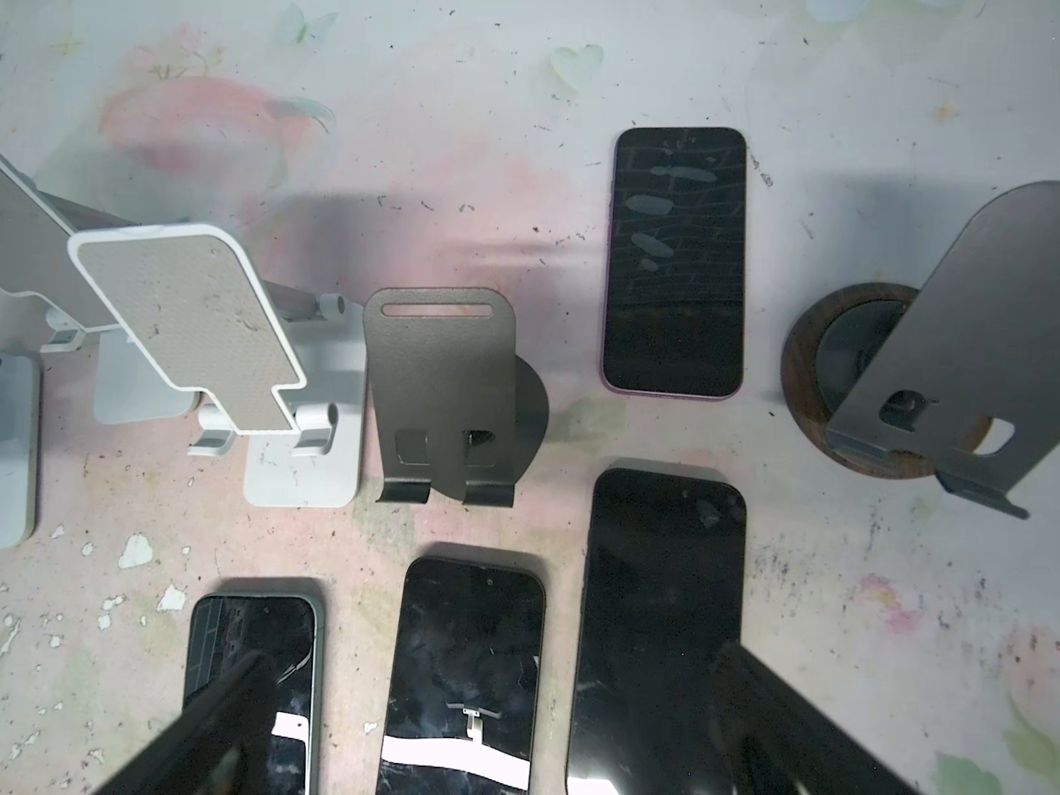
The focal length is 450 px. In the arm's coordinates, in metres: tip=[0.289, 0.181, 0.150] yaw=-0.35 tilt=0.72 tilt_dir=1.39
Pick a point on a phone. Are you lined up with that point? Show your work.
Phone: pixel (678, 222)
Going straight down, the gripper lands at: (521, 592)
Error right in the image ≈ 0.090 m
Error up in the image ≈ 0.182 m
Image right, in the arm's axes = (cos(yaw), sin(yaw)) = (cos(-0.35), sin(-0.35)) = (0.939, -0.343)
Image up, in the arm's axes = (-sin(yaw), cos(yaw)) = (0.343, 0.939)
Move = error right · image right + error up · image up = 0.090 · (0.939, -0.343) + 0.182 · (0.343, 0.939) = (0.147, 0.140) m
New position = tip + move = (0.289, 0.181) + (0.147, 0.140) = (0.436, 0.321) m
Length of the move = √(0.147² + 0.140²) = 0.203 m
Lined up (within 0.02 m)? 0.203 ≥ 0.02, so no
